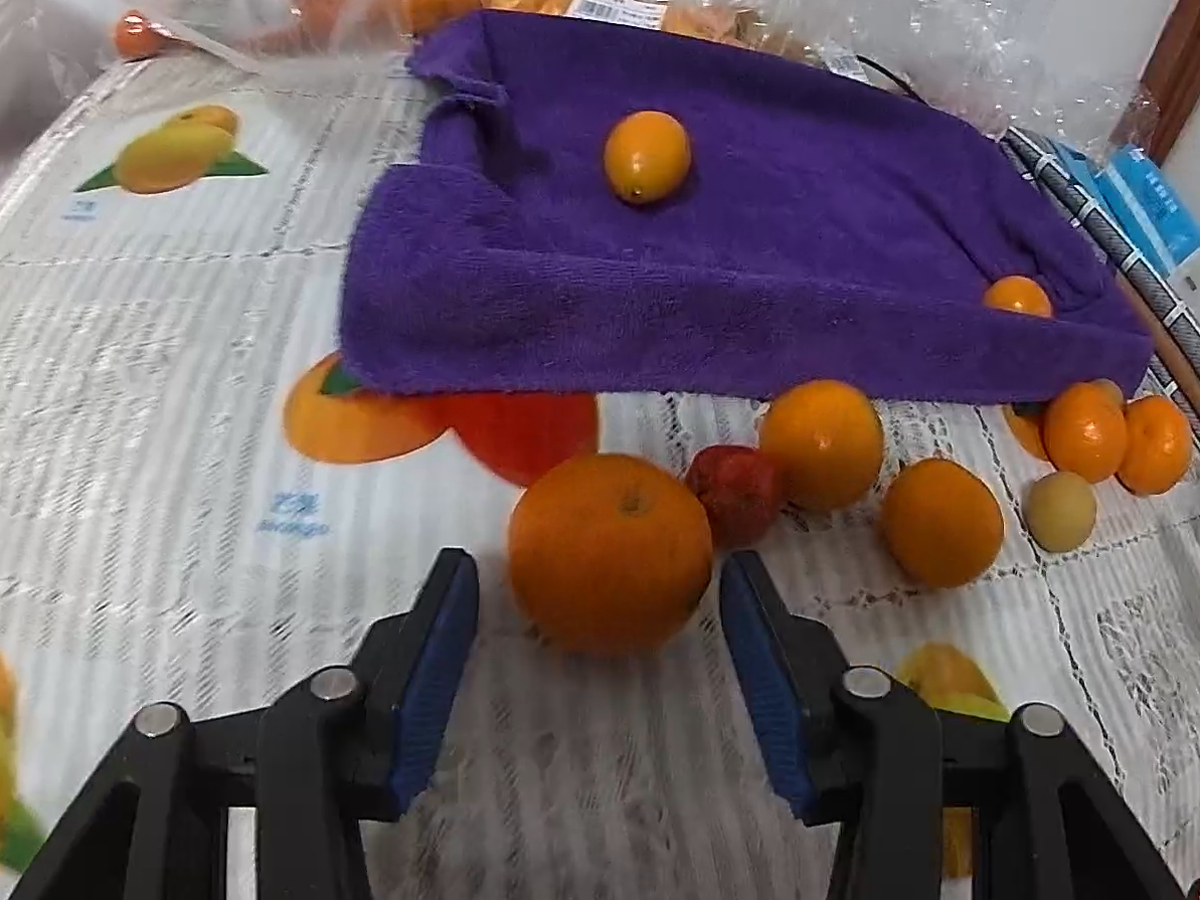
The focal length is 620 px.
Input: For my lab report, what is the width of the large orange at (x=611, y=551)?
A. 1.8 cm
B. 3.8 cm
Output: B
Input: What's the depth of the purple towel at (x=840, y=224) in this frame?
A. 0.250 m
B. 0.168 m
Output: A
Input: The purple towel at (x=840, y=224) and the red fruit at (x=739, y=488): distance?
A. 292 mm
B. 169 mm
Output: B
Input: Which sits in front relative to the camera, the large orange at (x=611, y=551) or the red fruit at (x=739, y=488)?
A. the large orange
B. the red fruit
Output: A
